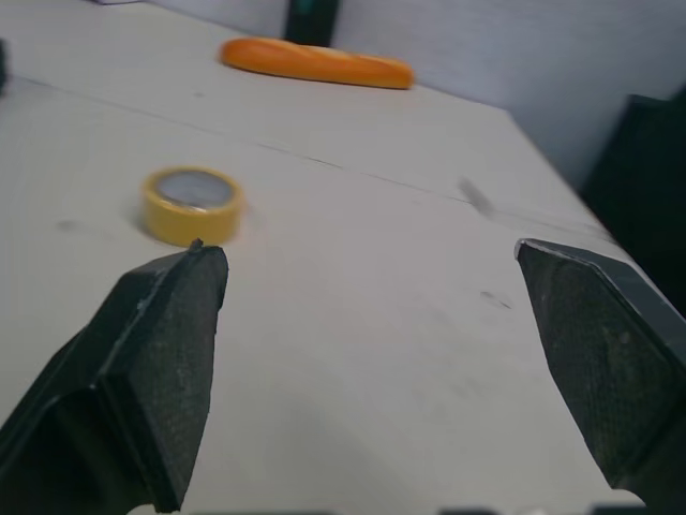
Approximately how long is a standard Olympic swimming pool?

50 metres

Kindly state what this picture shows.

The picture shows a view between two dark gripper fingers of a pale table bearing a yellow roll of tape and a long object that looks like a loaf of bread.

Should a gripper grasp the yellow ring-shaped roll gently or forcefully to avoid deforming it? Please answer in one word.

Gently

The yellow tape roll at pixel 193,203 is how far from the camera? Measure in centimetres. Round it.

Around 20 centimetres

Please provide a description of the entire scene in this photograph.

The photograph shows a pale, slightly marked tabletop with a roll of yellow tape and an elongated orange-brown object resembling a baguette resting on it. Two dark gripper fingers extend into view from the left and right sides. A light grey surface and some dark objects are visible in the background.

